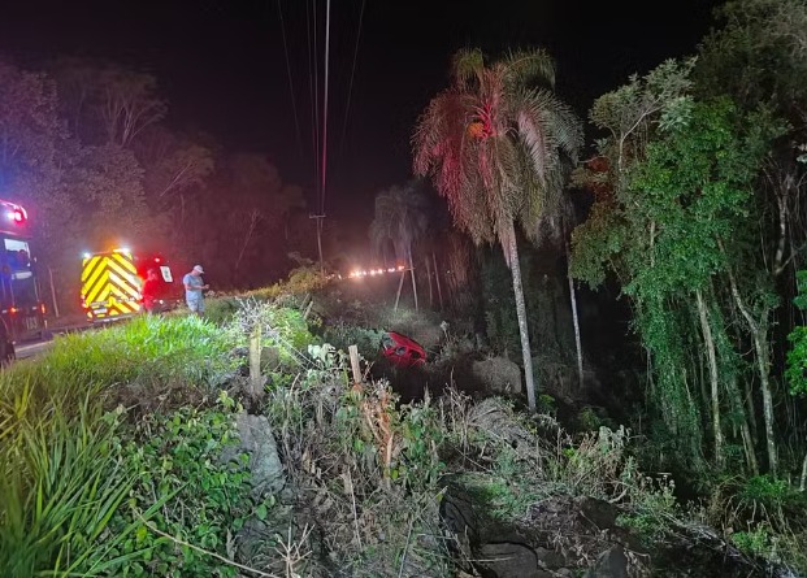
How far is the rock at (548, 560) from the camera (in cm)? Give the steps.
Edge pixels: (537, 556), (566, 563)
True size ~ 26.5 cm
Apparent size = sqrt((566 - 537)**2 + (563 - 556)**2) = 30 px
Focal length ~ 610 px
Depth = focal length * true size / apparent size = 610 * 26.5 / 30 = 538.8 cm
